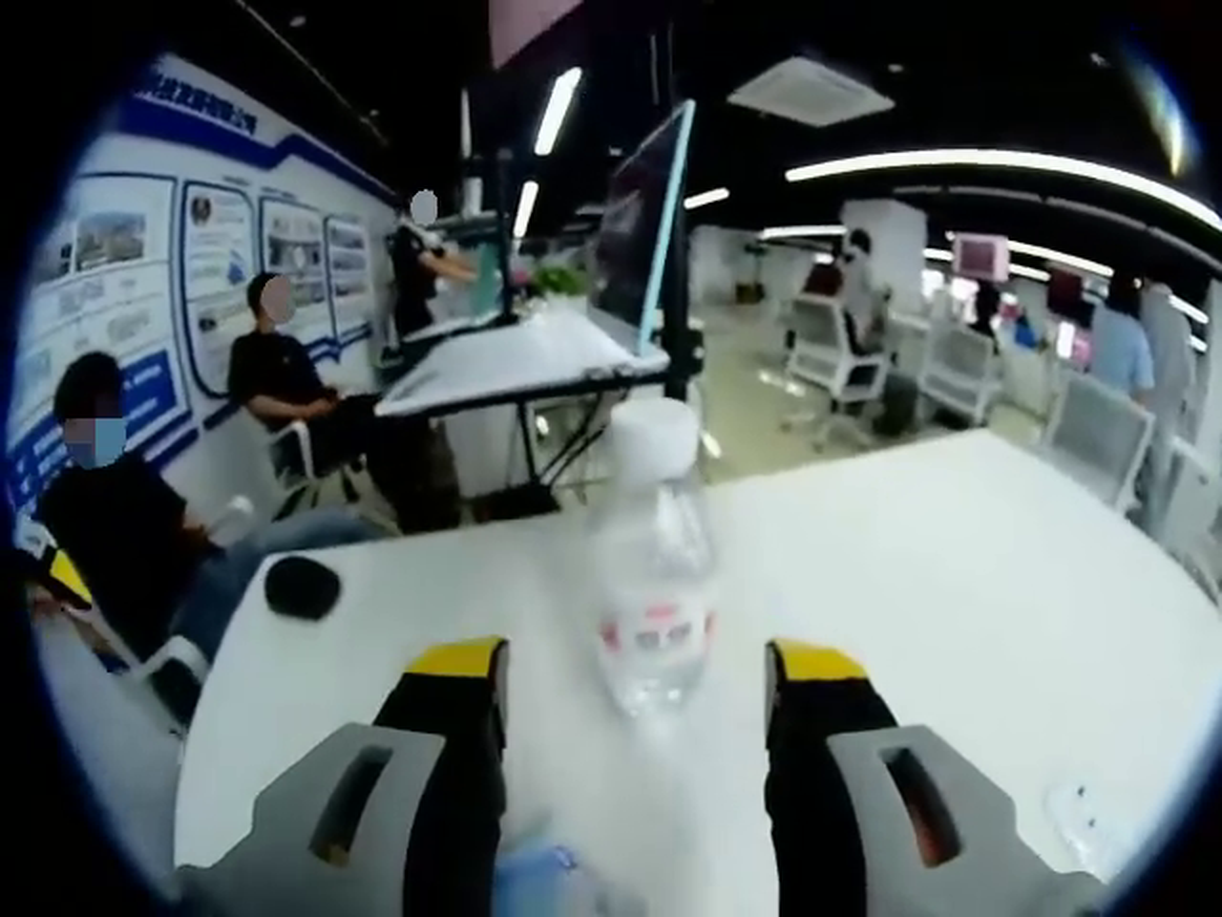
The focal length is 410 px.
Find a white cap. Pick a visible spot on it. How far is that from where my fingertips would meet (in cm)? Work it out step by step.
Where the fingertips would meet: pixel (664, 633), depth ≈ 12.8 cm
White cap: pixel (655, 430), depth ≈ 13.7 cm
Ahead = object depth - fingertip depth = 13.7 - 12.8 = 0.9 cm
Right of the fingertips ≈ -0.3 cm
Down from the fingertips ≈ -6.8 cm
Distance = sqrt(ahead^2 + right^2 + down^2) = sqrt(0.9^2 + (-0.3)^2 + (-6.8)^2) = 6.9 cm
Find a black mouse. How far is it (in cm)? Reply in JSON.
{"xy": [298, 583], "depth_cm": 26.2}
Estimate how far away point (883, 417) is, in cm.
222.3
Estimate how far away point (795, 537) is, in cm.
35.5
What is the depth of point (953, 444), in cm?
53.3
